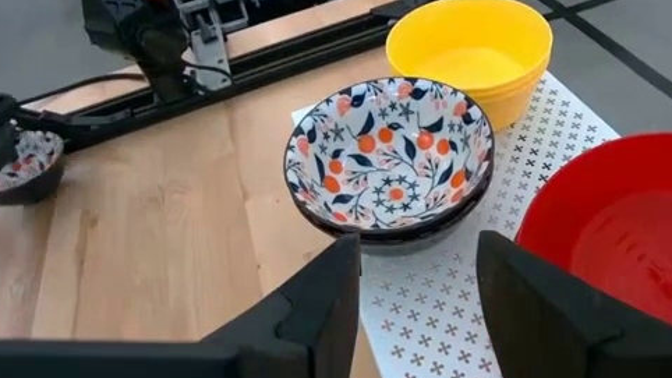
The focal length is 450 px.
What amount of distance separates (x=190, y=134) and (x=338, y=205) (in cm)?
42.3

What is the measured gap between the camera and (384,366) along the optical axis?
245 millimetres

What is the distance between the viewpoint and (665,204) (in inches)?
8.42

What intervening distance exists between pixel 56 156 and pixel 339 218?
511mm

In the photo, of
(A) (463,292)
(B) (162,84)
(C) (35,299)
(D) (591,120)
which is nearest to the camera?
(A) (463,292)

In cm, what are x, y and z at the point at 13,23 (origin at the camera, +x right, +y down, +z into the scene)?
(-226.1, -117.0, 329.8)

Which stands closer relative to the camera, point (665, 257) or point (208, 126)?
point (665, 257)

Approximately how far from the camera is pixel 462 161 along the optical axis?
274mm

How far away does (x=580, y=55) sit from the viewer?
6.108 ft

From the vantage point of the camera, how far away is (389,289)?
0.897 ft

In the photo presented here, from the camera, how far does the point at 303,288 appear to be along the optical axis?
76 mm

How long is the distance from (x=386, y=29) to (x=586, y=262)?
1.799 ft

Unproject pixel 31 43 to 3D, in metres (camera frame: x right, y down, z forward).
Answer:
(-1.954, -0.936, 3.016)

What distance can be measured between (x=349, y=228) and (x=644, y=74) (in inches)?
78.21

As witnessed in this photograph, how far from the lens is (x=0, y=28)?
328.3 cm

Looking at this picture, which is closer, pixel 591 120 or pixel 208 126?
pixel 591 120

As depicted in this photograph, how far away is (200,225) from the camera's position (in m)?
0.53

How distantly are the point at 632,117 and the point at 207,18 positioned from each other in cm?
194.2

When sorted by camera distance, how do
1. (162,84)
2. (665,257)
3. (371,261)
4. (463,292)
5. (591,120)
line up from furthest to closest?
(162,84) > (591,120) > (371,261) > (463,292) > (665,257)

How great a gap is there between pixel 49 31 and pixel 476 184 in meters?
3.63

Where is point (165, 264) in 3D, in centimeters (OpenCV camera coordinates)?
(-18.2, 8.1, 50.3)

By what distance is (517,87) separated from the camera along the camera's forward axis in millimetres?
296
